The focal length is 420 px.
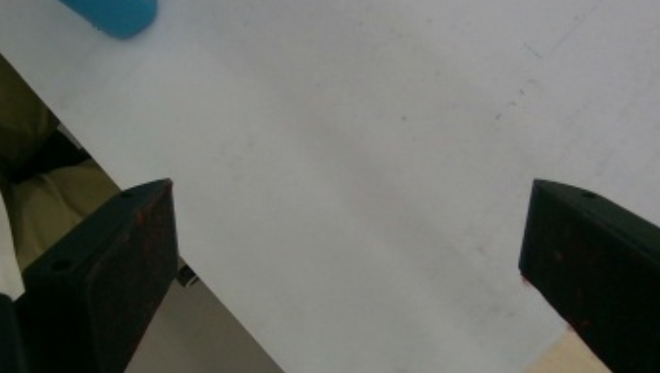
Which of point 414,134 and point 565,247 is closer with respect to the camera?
point 565,247

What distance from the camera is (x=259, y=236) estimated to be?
0.267 meters

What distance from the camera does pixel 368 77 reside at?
0.264 meters

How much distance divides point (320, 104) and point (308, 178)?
0.049 metres

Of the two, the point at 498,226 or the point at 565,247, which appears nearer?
the point at 565,247

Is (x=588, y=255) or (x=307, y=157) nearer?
(x=588, y=255)

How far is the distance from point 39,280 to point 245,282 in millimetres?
213

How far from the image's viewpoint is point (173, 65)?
10.91 inches

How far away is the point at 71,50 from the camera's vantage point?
28.5cm

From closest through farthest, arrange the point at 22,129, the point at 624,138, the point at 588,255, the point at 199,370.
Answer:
the point at 588,255, the point at 624,138, the point at 22,129, the point at 199,370

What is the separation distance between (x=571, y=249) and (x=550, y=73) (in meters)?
0.206

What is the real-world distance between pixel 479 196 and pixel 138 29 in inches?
9.74

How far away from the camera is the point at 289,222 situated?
0.265 meters

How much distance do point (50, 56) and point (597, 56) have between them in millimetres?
363

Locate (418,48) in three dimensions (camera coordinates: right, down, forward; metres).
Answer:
(0.055, -0.087, 0.262)

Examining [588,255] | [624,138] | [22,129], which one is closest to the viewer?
[588,255]

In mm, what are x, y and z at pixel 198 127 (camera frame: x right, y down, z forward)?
(-89, -40, 274)

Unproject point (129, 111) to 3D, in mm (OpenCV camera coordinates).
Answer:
(-139, -52, 279)

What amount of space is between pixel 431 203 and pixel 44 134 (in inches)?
19.08

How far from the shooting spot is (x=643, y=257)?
0.069 m

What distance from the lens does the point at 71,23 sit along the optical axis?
0.285m

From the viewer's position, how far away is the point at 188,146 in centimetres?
27.4

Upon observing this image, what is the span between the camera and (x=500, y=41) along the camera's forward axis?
25.7 centimetres
